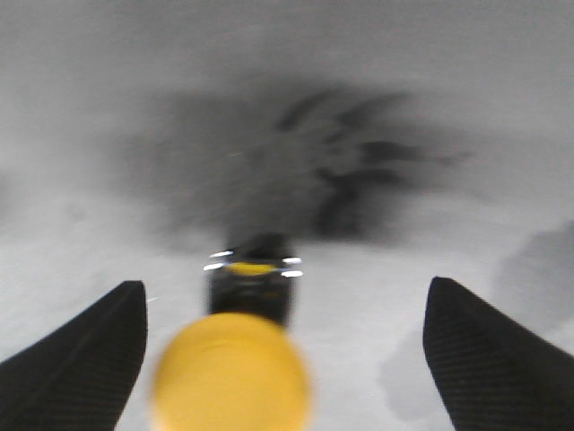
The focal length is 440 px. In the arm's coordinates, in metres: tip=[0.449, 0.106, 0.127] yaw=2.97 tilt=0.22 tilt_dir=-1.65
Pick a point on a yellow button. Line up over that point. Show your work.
Yellow button: at (231, 374)
Where the gripper would land: (283, 312)
Error right in the image ≈ -0.011 m
Error up in the image ≈ -0.003 m
Image right, in the arm's axes = (cos(yaw), sin(yaw)) = (cos(2.97), sin(2.97)) = (-0.985, 0.171)
Image up, in the arm's axes = (-sin(yaw), cos(yaw)) = (-0.171, -0.985)
Move = error right · image right + error up · image up = -0.011 · (-0.985, 0.171) + (-0.003) · (-0.171, -0.985) = (0.011, 0.001) m
Goal = tip + move = (0.449, 0.106) + (0.011, 0.001) = (0.460, 0.107) m
Distance to move = √(0.011² + 0.001²) = 0.011 m
Lined up before the move (within 0.02 m)? 0.011 < 0.02, so yes
